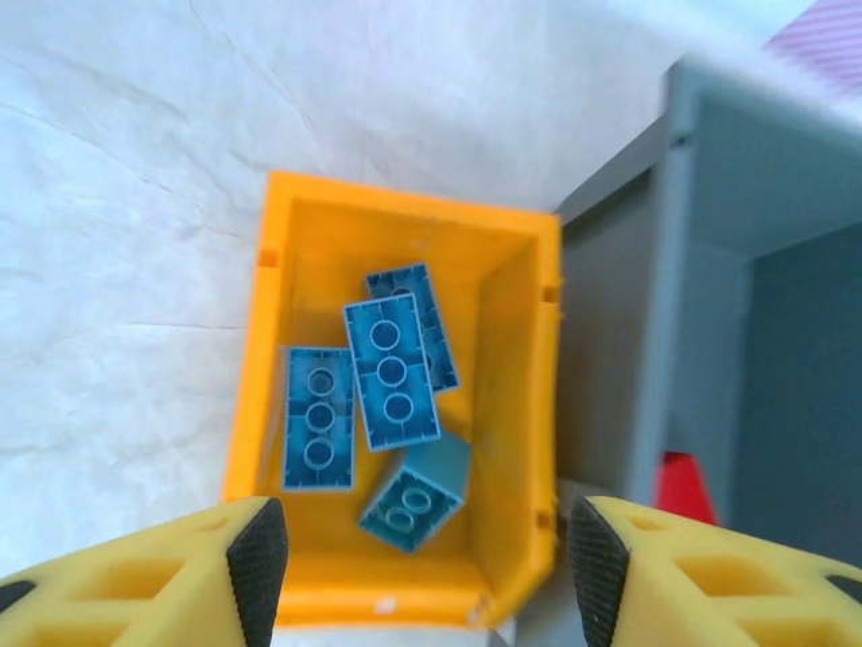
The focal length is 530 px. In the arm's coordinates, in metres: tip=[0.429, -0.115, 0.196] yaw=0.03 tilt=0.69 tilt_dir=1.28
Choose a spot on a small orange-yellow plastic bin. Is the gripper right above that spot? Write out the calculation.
Small orange-yellow plastic bin: at (330, 232)
Spot straight below the gripper: (340, 467)
Gap right in the image ~ -0.010 m
Gap up in the image ~ 0.099 m
Image right, in the arm's axes = (cos(yaw), sin(yaw)) = (cos(0.03), sin(0.03)) = (1.000, 0.030)
Image up, in the arm's axes = (-sin(yaw), cos(yaw)) = (-0.030, 1.000)
Move = gap right * image right + gap up * image up = -0.010 * (1.000, 0.030) + 0.099 * (-0.030, 1.000) = (-0.013, 0.099) m
Target = tip + move = (0.429, -0.115) + (-0.013, 0.099) = (0.416, -0.016) m
Distance to move = sqrt((-0.013)**2 + 0.099**2) = 0.100 m
Lined up (within 0.02 m)? 0.100 >= 0.02, so no
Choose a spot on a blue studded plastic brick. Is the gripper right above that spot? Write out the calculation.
Blue studded plastic brick: at (399, 411)
Spot straight below the gripper: (340, 467)
Gap right in the image ~ 0.023 m
Gap up in the image ~ 0.024 m
Image right, in the arm's axes = (cos(yaw), sin(yaw)) = (cos(0.03), sin(0.03)) = (1.000, 0.030)
Image up, in the arm's axes = (-sin(yaw), cos(yaw)) = (-0.030, 1.000)
Move = gap right * image right + gap up * image up = 0.023 * (1.000, 0.030) + 0.024 * (-0.030, 1.000) = (0.022, 0.025) m
Target = tip + move = (0.429, -0.115) + (0.022, 0.025) = (0.451, -0.090) m
Distance to move = sqrt(0.022**2 + 0.025**2) = 0.033 m
Lined up (within 0.02 m)? 0.033 >= 0.02, so no
